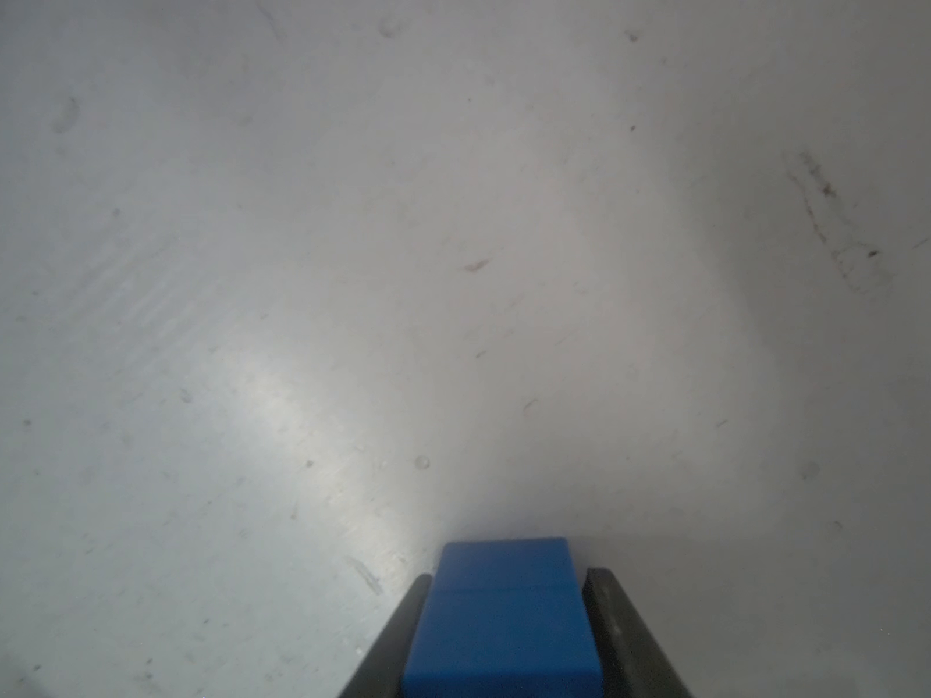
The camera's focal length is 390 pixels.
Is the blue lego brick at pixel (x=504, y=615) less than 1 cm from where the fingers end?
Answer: No
